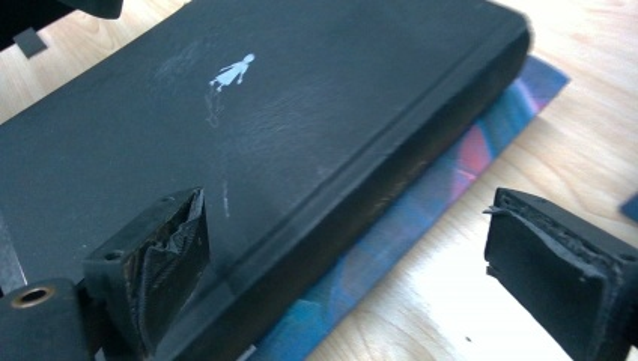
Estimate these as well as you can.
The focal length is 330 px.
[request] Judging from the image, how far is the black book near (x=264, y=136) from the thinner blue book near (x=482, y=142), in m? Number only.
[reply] 0.104
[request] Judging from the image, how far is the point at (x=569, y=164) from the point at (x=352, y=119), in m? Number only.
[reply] 0.133
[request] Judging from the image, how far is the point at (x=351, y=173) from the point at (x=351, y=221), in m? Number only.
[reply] 0.020
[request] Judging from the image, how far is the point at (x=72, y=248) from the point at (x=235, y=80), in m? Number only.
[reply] 0.094
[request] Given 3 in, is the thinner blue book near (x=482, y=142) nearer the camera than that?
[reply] no
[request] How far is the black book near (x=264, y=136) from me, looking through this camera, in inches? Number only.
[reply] 5.3
